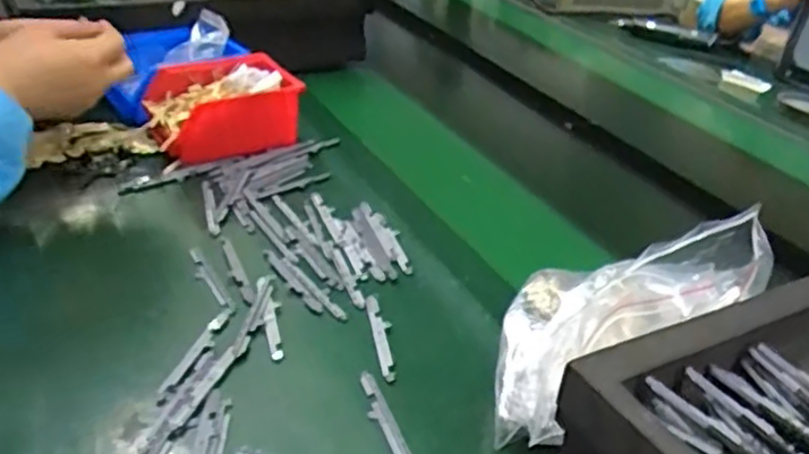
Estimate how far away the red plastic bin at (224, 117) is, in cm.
75.5
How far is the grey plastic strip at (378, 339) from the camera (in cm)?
53.9
